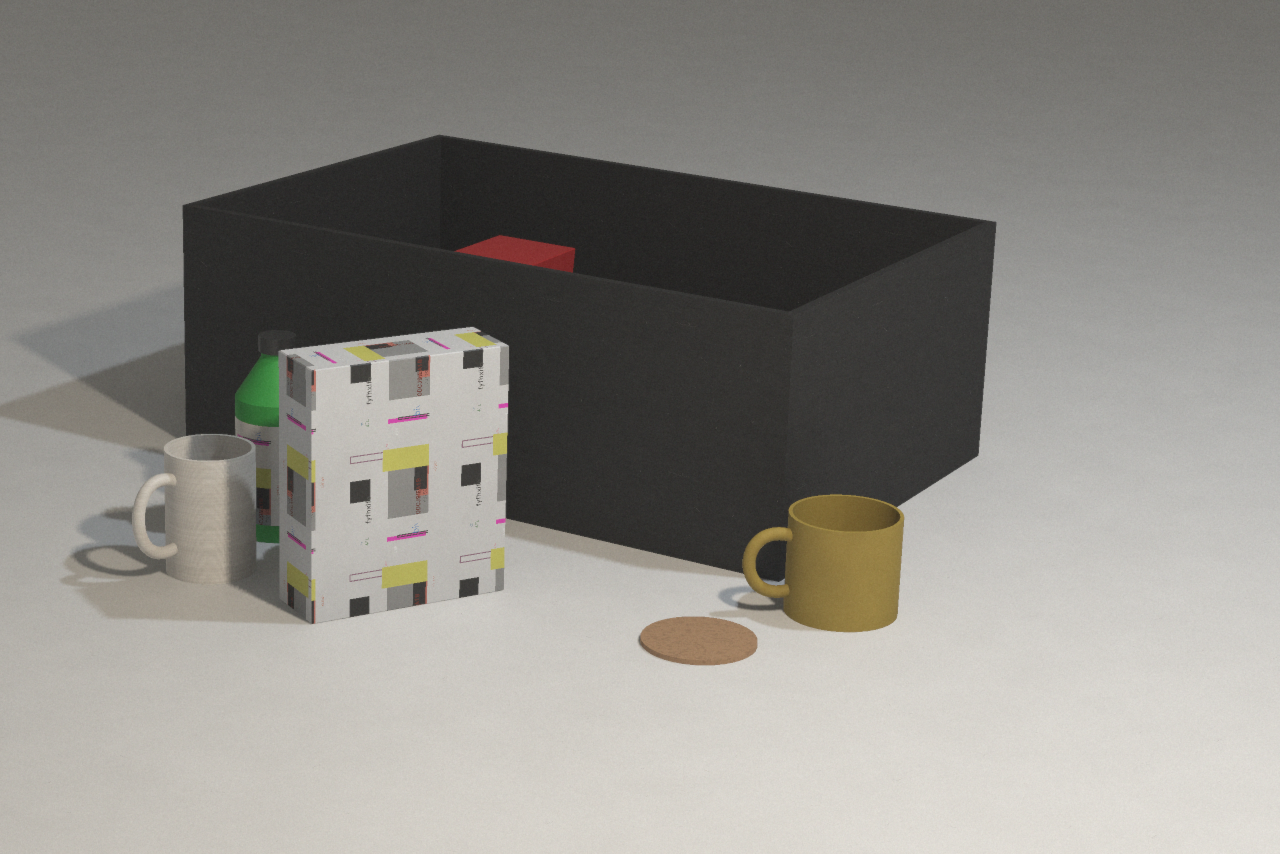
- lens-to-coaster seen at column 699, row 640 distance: 7 ft
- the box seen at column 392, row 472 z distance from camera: 7 ft
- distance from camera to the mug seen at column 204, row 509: 7 ft
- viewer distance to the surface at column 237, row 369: 8 ft
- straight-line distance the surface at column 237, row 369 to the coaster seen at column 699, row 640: 2 ft
